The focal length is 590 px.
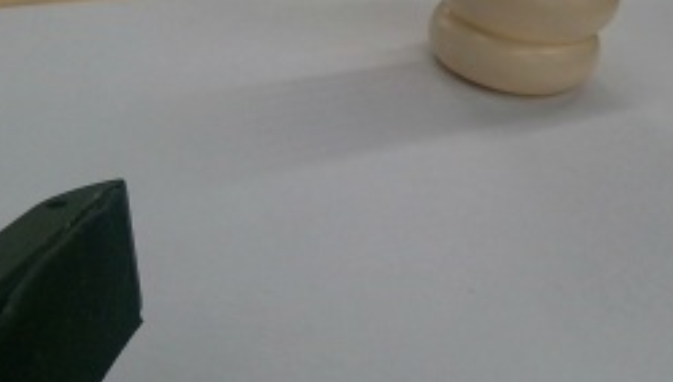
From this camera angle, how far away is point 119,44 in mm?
346

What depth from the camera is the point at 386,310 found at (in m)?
0.201

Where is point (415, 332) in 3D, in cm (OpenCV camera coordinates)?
(2.7, 4.7, 19.5)

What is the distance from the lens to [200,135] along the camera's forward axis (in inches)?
10.90

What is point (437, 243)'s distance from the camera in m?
0.230

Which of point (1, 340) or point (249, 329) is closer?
point (1, 340)

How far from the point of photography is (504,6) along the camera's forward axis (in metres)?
0.304

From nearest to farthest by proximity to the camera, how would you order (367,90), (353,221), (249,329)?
1. (249,329)
2. (353,221)
3. (367,90)

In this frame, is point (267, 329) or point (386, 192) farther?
point (386, 192)

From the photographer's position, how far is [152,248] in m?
0.215

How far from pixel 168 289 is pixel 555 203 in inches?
6.60

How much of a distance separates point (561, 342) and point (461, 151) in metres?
0.115

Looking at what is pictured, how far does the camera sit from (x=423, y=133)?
0.295 metres

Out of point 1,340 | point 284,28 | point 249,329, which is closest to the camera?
point 1,340

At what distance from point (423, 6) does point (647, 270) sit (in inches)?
10.88

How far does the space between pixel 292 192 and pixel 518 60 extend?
0.155 m

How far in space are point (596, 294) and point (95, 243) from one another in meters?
0.189

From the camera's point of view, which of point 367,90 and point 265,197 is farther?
point 367,90

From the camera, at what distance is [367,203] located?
24.7 centimetres

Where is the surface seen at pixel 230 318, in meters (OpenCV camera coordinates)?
(-0.035, 0.042, 0.193)

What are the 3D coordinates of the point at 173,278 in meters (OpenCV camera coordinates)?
(-0.056, 0.030, 0.205)

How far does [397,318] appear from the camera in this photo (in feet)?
0.650

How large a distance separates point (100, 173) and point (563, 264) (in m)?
0.193
